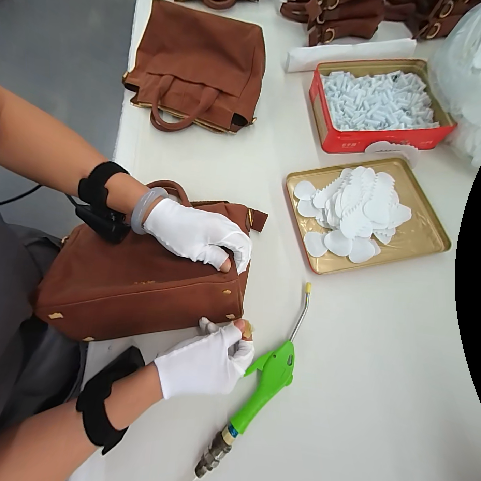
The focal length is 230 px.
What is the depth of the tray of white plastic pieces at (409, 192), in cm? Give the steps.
Opposite edges: (295, 227), (429, 200)
True size ≈ 24.5 cm
Apparent size = √((429 - 295)² + (227 - 200)²) = 137 px
Distance = focal length · true size / apparent size = 230 · 24.5 / 137 = 41.1 cm
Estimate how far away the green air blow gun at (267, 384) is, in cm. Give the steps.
Opposite edges: (307, 308), (195, 475)
True size ≈ 28.4 cm
Apparent size = √((307 - 195)² + (475 - 308)²) = 201 px
Distance = focal length · true size / apparent size = 230 · 28.4 / 201 = 32.5 cm
